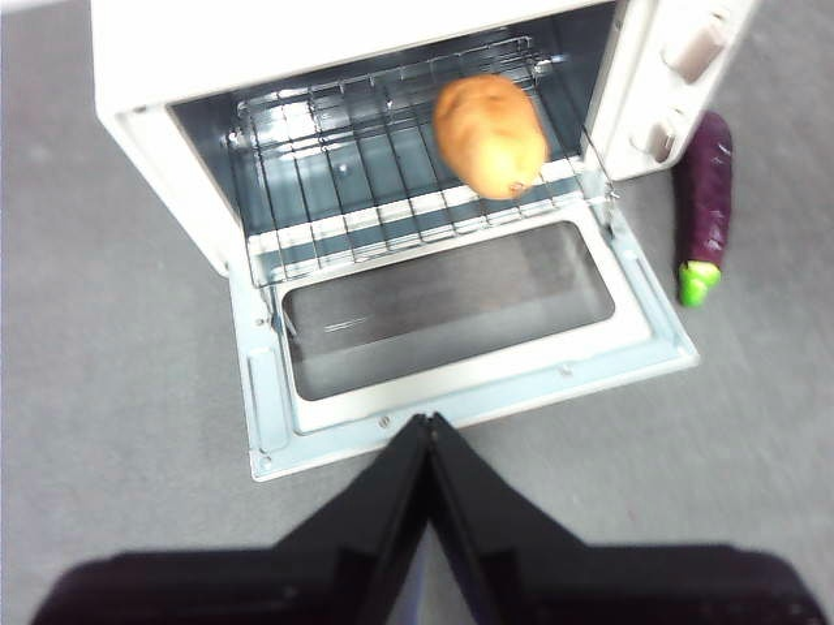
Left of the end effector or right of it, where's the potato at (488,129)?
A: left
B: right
B
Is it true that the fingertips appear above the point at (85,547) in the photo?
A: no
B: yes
B
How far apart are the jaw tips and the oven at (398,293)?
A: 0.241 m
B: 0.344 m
B
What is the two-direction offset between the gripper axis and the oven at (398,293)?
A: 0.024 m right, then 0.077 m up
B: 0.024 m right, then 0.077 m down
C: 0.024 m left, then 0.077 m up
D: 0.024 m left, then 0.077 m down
D
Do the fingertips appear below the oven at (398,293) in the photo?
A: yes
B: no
A
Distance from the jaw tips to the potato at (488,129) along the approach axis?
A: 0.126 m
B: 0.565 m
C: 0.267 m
C
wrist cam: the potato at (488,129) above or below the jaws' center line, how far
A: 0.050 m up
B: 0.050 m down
A
